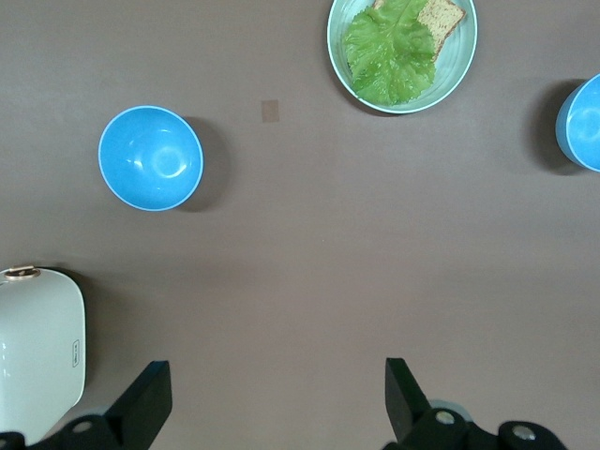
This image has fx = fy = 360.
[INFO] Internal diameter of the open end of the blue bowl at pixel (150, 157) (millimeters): 123
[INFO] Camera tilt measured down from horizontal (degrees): 80
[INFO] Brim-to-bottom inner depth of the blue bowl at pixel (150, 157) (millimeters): 49
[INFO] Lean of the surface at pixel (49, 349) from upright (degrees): 0
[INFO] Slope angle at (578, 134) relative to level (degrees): 7
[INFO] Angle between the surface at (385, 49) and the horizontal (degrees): 4
